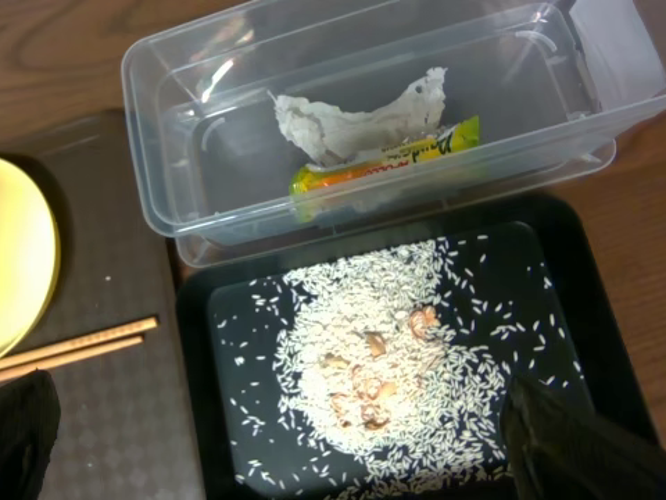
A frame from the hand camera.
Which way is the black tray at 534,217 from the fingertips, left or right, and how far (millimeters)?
right: 178 mm

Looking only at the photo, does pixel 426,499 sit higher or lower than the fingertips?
lower

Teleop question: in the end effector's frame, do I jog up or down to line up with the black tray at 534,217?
down

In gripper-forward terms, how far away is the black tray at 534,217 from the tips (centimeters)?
21.8 cm

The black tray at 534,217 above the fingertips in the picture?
yes

